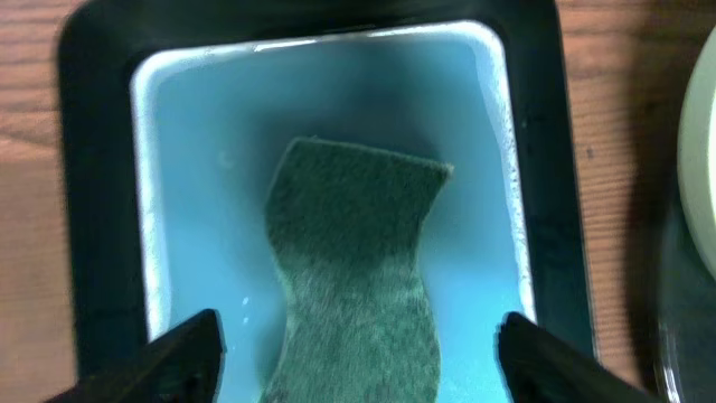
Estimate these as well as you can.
Measured from the gripper's fingertips, which is farther: the rectangular tray at pixel [201, 168] or the sponge at pixel [352, 258]?
=> rectangular tray
Taking the sponge at pixel [352, 258] as the fixed target, in which direction, right or left, must the teal tray at pixel [191, 202] travel within the frame?
=> right
